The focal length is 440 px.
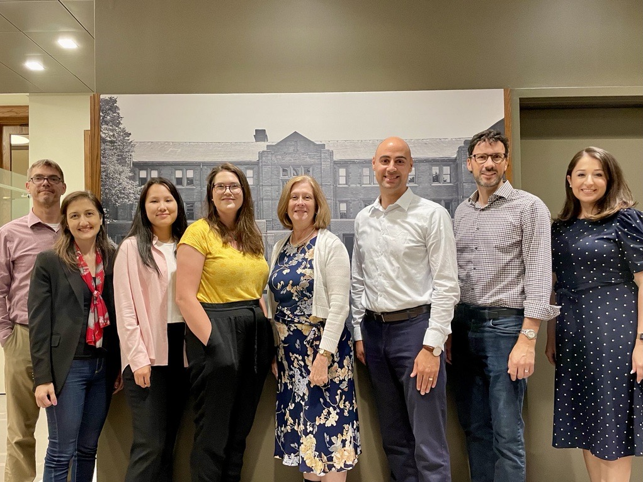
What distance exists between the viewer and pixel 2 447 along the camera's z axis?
135 inches

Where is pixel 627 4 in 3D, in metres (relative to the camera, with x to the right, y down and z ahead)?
(1.86, -1.44, 2.70)

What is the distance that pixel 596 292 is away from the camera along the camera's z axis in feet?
6.87

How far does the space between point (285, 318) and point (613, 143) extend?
7.80 ft

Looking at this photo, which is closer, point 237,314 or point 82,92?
point 237,314

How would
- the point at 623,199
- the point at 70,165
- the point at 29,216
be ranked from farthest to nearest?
1. the point at 70,165
2. the point at 29,216
3. the point at 623,199

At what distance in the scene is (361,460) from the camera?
257cm

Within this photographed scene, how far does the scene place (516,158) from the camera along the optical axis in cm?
265

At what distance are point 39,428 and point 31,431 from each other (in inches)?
61.4

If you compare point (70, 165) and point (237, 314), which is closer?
point (237, 314)

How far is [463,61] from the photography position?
2.69 meters

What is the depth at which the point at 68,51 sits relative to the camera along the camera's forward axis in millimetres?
4048

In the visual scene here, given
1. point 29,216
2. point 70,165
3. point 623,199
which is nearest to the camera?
point 623,199

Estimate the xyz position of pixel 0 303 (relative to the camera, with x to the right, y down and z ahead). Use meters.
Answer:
(-1.77, 0.35, 2.44)

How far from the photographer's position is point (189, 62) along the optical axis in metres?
2.67

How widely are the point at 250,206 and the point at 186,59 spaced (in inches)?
42.7

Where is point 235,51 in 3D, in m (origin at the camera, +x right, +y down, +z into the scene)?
(-0.52, -1.14, 2.67)

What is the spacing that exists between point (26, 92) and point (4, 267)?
10.6 feet

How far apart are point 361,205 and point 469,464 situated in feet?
5.17

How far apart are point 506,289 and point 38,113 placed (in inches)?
197

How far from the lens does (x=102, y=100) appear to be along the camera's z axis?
2.61 m

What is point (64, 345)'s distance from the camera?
212cm

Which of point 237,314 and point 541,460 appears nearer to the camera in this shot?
point 237,314
